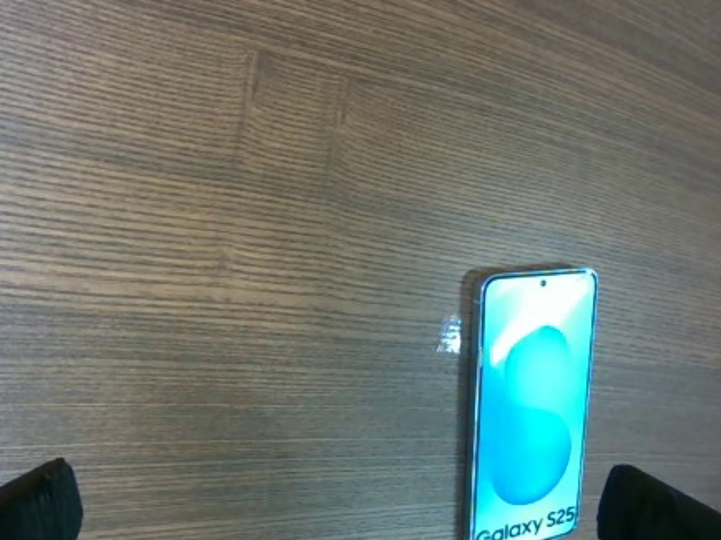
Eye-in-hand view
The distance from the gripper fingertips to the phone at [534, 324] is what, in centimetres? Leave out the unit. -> 18.8
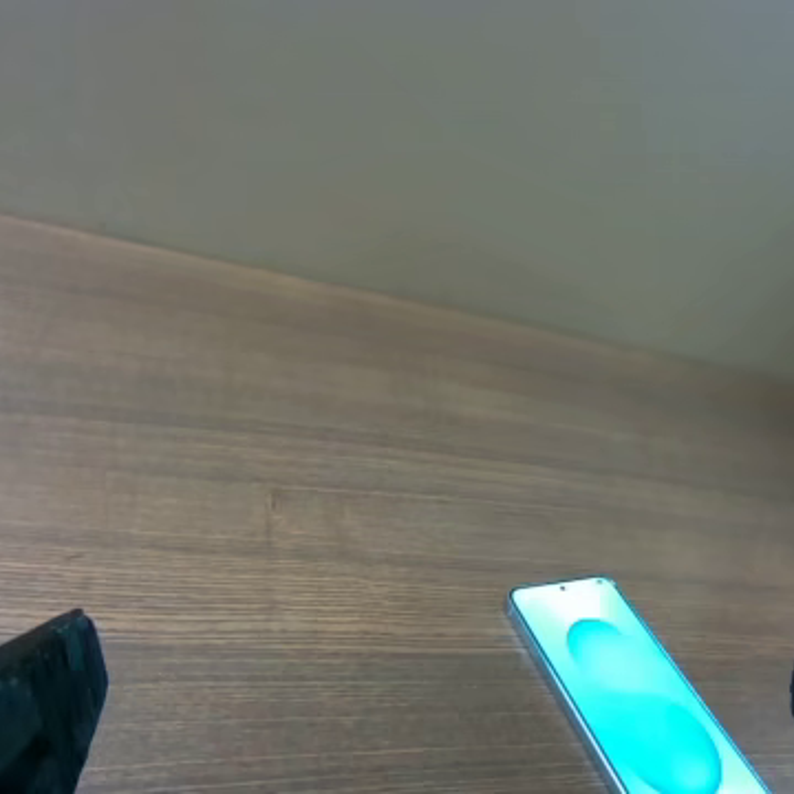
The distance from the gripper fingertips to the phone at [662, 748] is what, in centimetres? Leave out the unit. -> 26.0
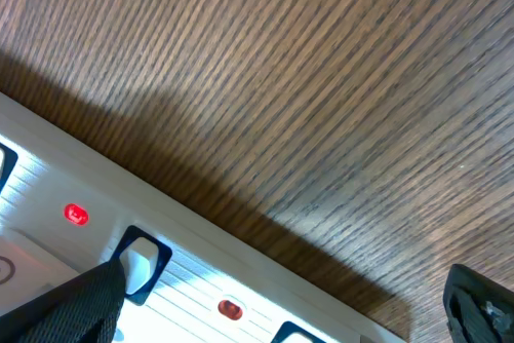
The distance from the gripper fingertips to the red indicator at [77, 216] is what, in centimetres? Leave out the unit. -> 6.5
